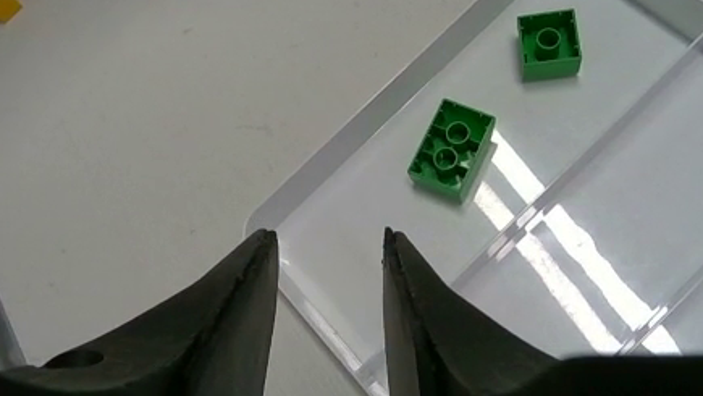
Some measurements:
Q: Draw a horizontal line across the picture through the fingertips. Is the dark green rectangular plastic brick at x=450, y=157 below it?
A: No.
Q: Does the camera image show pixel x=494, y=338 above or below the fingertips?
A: Pixel x=494, y=338 appears below the fingertips in the camera image.
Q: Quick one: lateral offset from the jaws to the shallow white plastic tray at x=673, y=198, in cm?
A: Approximately 17.4 centimetres right.
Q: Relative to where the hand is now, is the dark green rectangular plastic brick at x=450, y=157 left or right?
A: Confirmed: right.
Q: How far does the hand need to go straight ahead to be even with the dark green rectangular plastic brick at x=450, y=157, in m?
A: Around 0.151 metres forward.
